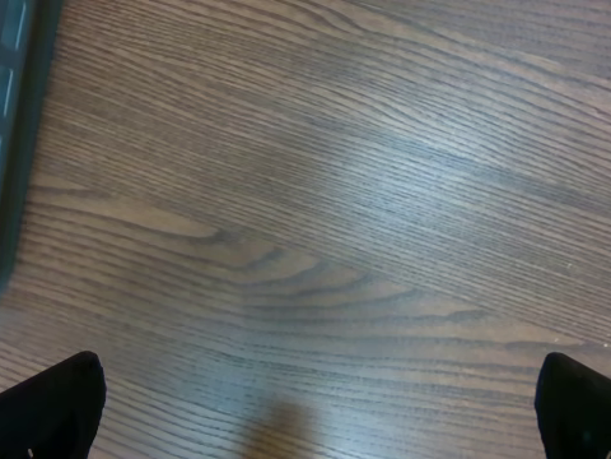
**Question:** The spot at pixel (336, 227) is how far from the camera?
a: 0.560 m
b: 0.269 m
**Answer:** b

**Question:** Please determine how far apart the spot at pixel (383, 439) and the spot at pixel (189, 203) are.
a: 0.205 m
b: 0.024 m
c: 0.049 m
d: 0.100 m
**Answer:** a

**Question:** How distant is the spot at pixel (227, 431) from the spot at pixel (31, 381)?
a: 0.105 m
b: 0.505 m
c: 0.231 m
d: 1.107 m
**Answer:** c

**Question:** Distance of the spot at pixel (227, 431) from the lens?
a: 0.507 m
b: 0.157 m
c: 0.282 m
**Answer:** c

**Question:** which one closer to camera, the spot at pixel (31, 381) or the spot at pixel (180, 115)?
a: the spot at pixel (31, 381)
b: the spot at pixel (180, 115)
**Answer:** a

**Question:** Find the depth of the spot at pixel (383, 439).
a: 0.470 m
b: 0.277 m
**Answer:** b

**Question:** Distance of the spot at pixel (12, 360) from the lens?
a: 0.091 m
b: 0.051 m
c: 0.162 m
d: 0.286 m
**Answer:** d

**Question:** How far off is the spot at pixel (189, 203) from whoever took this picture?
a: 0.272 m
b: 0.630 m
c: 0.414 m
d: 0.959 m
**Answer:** a

